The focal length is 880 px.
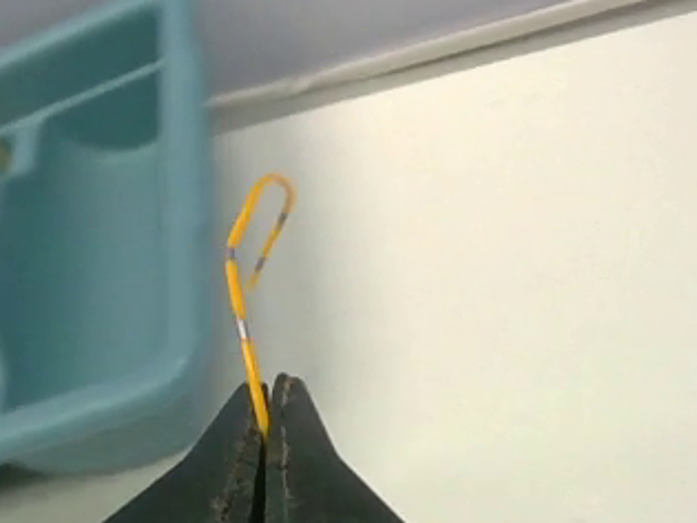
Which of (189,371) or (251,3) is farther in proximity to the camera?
(251,3)

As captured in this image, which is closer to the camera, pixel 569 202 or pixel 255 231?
pixel 569 202

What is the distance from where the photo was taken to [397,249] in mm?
453

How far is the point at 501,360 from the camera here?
39.4 cm

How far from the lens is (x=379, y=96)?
0.533 meters

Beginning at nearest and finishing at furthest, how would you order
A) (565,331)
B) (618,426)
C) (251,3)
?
(618,426) → (565,331) → (251,3)

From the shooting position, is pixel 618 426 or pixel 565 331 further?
pixel 565 331

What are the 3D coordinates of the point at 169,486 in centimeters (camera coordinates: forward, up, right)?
(9.6, -2.5, -2.0)

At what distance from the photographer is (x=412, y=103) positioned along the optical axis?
1.703 ft

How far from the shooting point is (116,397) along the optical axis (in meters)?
0.333

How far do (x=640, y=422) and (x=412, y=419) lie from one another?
9.5 cm

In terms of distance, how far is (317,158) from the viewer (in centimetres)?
51.7

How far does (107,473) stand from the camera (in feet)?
1.370

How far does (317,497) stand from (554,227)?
0.355 m

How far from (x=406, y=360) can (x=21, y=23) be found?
0.339m

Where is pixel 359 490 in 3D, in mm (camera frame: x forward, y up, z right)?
(96, -25, 1)

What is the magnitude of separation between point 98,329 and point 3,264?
0.061 m

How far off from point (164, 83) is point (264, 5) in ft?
0.377

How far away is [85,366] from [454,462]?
0.204 meters

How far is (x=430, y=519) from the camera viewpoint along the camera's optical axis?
0.359 metres

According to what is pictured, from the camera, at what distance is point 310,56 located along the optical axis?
56.7 cm

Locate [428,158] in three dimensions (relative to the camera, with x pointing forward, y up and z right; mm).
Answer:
(486, 56, 43)

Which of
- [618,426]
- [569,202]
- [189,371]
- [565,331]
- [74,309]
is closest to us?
[189,371]
